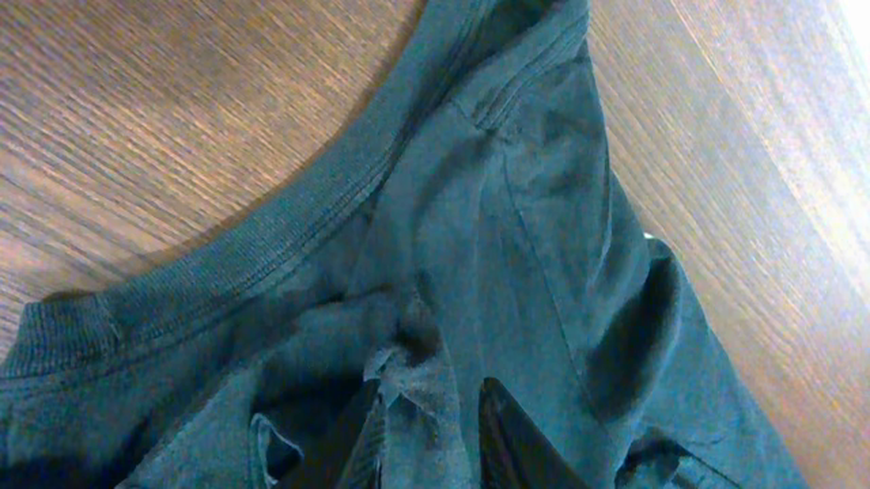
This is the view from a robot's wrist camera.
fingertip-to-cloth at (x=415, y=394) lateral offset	left by 0.8 cm
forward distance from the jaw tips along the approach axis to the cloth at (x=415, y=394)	6.3 cm
